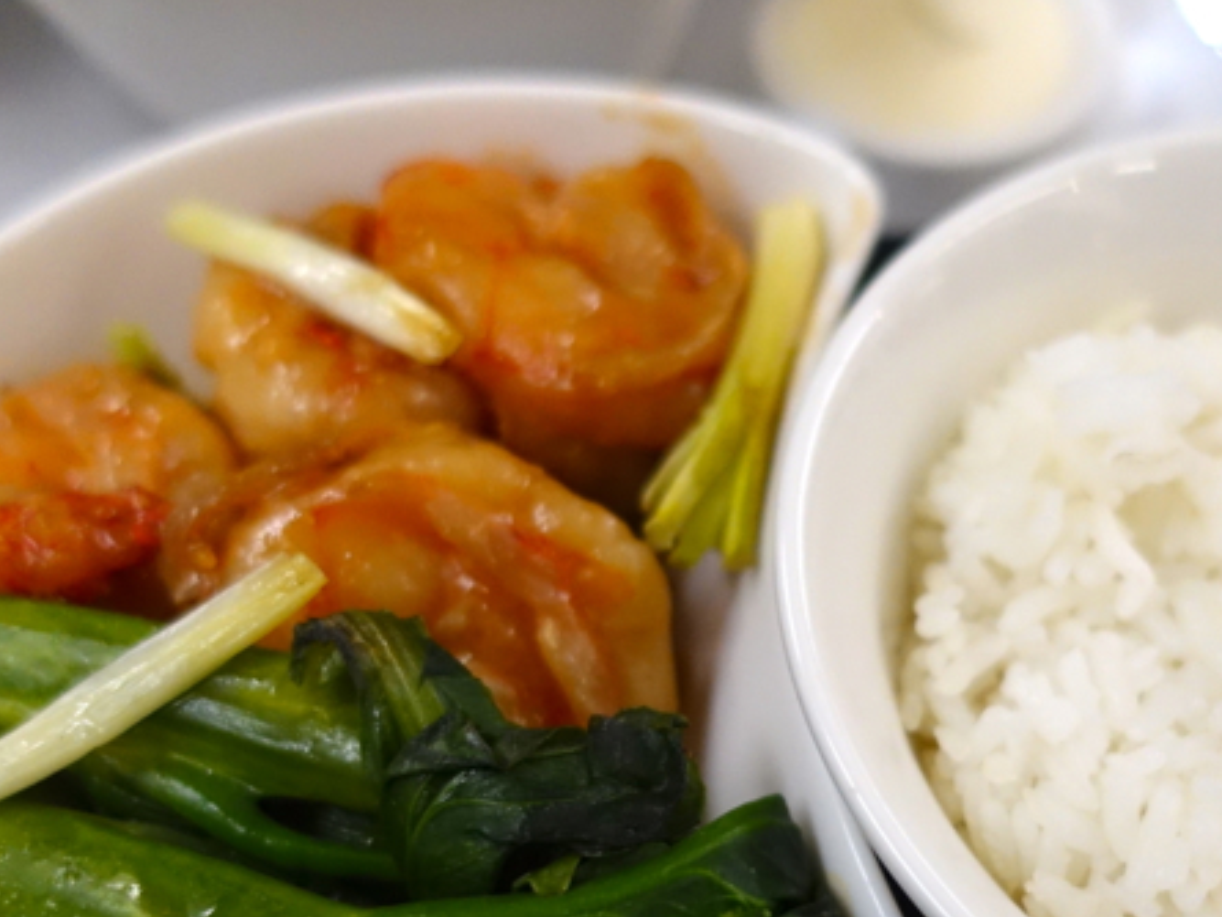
the spring onion garnish at (56, 726)–the cooked prawn at (454, 564) distance:
3.6 centimeters
depth at the surface at (226, 440):
15.8 centimeters
sensor-to-spring onion garnish at (56, 726) distance:
12.7 centimeters
depth at the cooked prawn at (454, 564):
14.3 centimeters
the surface at (671, 149) camera range:
17.2 centimeters
distance camera to the surface at (553, 328):
15.4 centimeters
depth of the surface at (1108, 429):
14.3 centimeters
